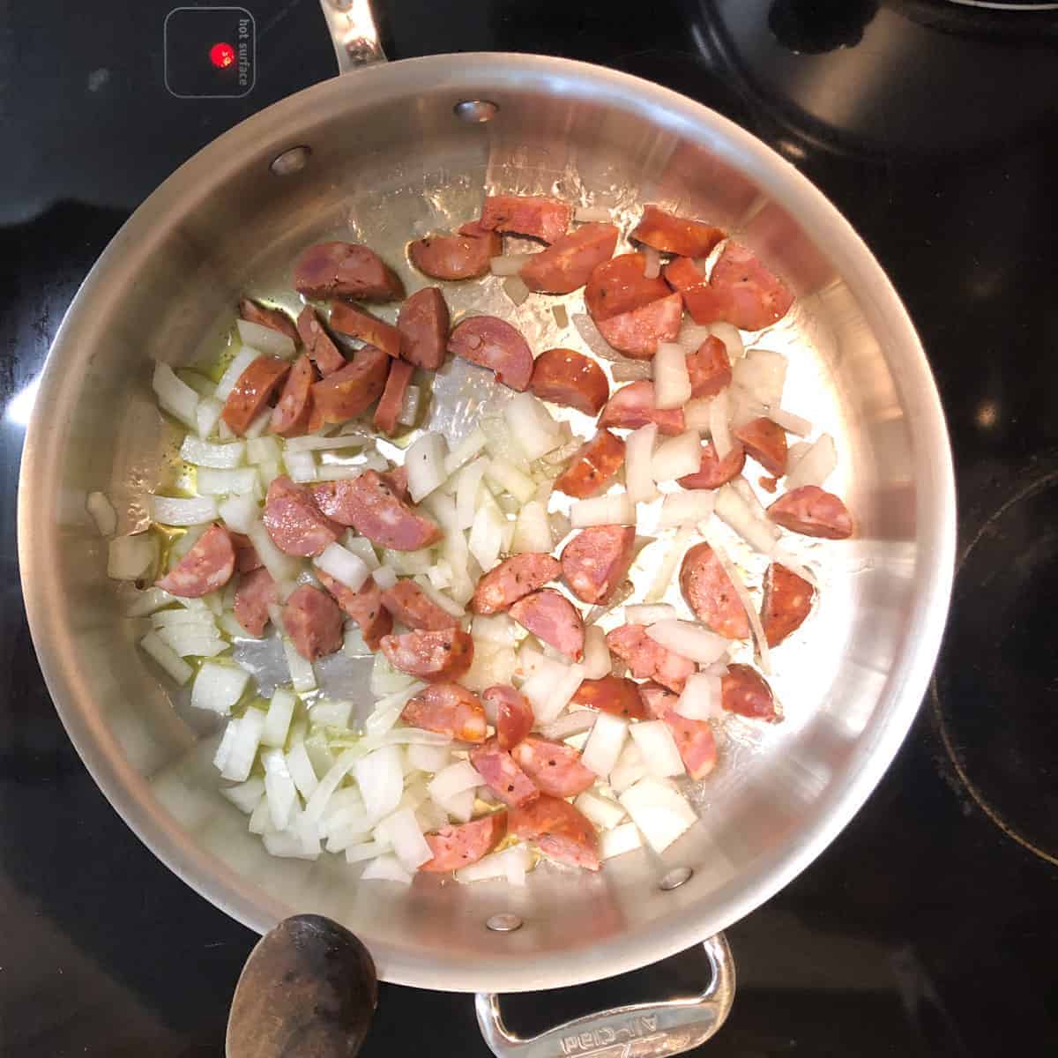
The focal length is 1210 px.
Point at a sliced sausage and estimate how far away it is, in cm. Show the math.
Position in the image: (376, 511)
Endpoints: (316, 485), (435, 540)
Apparent size = sqrt((435 - 316)**2 + (540 - 485)**2) = 131 px
Real size ~ 4.2 cm
Depth = focal length * real size / apparent size = 1210 * 4.2 / 131 = 38.8 cm
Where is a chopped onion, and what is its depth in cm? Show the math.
Position in the image: (689, 640)
Endpoints: (646, 628), (726, 651)
Apparent size = sqrt((726 - 646)**2 + (651 - 628)**2) = 83 px
Real size ~ 2.7 cm
Depth = focal length * real size / apparent size = 1210 * 2.7 / 83 = 39.4 cm
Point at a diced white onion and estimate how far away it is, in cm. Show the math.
Position in the image: (658, 811)
Endpoints: (634, 785), (679, 835)
Apparent size = sqrt((679 - 634)**2 + (835 - 785)**2) = 67 px
Real size ~ 2.2 cm
Depth = focal length * real size / apparent size = 1210 * 2.2 / 67 = 39.7 cm
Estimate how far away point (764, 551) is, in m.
0.399
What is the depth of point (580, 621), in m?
0.393
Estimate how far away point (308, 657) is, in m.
0.391
